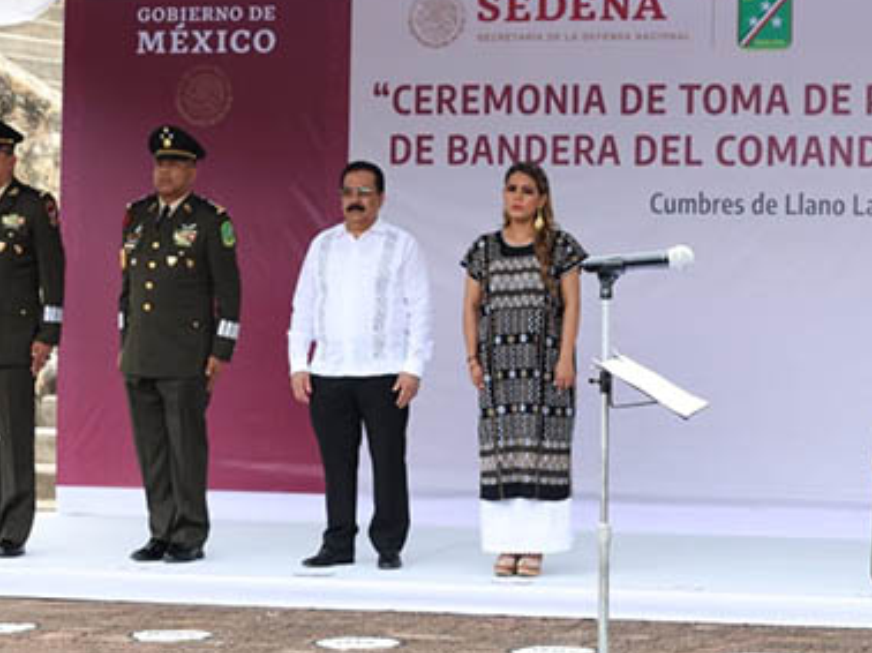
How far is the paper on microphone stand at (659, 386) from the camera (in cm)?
472.3
